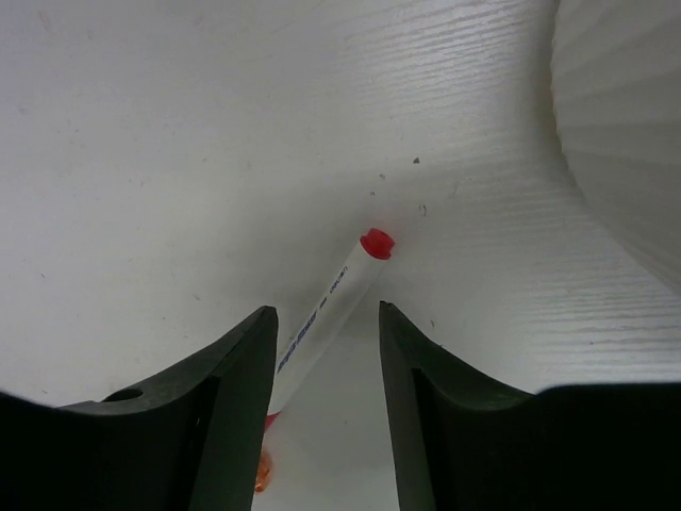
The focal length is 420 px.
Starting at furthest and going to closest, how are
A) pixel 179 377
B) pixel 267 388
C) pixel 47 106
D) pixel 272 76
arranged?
pixel 47 106 → pixel 272 76 → pixel 267 388 → pixel 179 377

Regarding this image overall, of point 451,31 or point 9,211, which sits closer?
point 451,31

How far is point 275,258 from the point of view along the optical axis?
167 millimetres

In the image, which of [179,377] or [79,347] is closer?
[179,377]

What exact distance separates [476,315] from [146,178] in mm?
140

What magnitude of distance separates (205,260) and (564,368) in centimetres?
14.6

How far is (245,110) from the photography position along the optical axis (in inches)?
6.01

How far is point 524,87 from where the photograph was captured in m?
0.132

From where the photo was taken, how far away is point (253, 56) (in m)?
0.146

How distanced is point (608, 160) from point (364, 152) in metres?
0.084

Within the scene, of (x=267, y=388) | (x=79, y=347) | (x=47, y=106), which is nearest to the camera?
(x=267, y=388)

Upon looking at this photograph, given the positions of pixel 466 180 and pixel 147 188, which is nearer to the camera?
pixel 466 180

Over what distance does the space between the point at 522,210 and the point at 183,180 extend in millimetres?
127

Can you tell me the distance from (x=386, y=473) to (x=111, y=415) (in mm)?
171

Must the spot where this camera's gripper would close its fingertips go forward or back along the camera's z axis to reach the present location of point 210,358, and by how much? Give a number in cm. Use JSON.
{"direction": "back", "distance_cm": 5.4}

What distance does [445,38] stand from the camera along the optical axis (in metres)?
0.133

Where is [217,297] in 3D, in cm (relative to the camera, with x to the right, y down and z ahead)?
(-5.3, 1.6, 17.8)

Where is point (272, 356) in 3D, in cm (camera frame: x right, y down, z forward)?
(-2.2, 3.1, 13.4)

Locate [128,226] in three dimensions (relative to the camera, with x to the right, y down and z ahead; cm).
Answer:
(-9.1, -1.4, 17.7)

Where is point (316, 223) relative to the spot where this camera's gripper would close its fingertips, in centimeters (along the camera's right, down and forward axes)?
(-0.5, -3.3, 1.0)

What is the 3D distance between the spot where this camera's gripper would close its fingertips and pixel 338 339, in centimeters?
2.7

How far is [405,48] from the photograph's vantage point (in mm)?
136

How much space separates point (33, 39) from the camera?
0.531 ft

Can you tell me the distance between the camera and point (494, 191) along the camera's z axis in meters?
0.143

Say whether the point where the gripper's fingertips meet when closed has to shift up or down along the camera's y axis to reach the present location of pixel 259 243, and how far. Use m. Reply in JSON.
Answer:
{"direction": "up", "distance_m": 0.025}

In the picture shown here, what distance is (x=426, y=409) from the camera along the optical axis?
0.194 feet

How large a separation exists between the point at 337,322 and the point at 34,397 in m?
0.176
